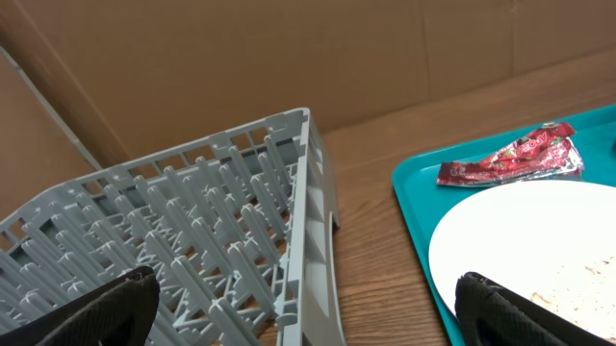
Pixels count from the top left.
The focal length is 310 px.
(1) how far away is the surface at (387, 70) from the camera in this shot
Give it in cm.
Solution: About 56.1 cm.
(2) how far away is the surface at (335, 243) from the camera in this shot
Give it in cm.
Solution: About 35.3 cm.
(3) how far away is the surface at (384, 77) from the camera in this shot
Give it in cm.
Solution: About 56.7 cm.
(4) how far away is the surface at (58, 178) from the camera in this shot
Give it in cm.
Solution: About 71.9 cm.
